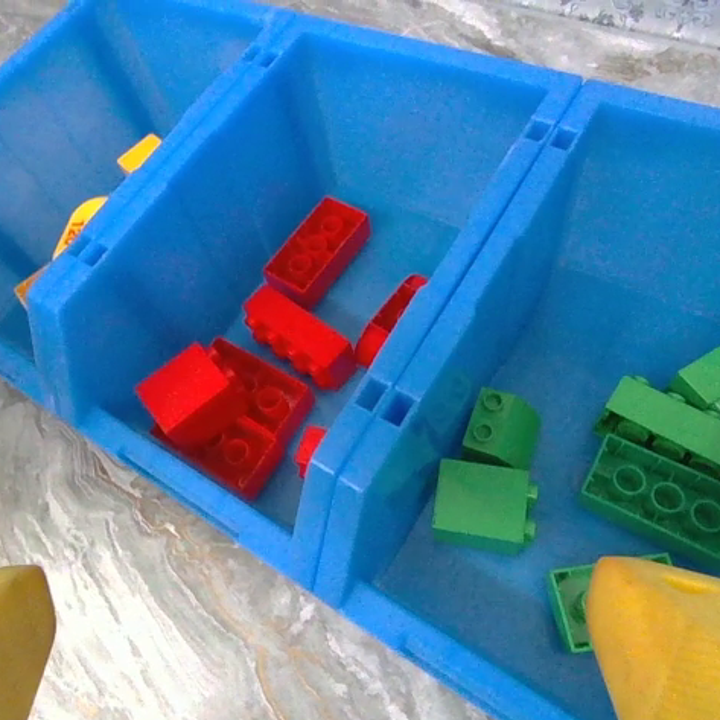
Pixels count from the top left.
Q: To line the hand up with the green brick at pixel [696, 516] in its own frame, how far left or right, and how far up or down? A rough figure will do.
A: 165 millimeters right, 96 millimeters down.
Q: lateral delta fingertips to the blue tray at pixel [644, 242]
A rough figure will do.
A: 161 millimeters right.
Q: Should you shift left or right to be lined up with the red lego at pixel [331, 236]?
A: Right.
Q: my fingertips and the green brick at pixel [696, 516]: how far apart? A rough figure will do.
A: Approximately 232 millimeters.
